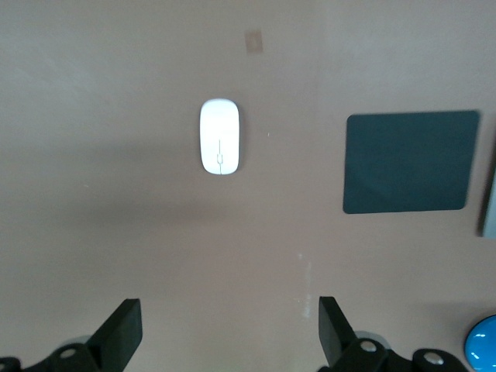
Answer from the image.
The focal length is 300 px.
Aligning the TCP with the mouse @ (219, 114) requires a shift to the left.
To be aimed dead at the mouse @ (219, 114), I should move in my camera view up.
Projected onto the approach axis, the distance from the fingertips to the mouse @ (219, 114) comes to 0.30 m.
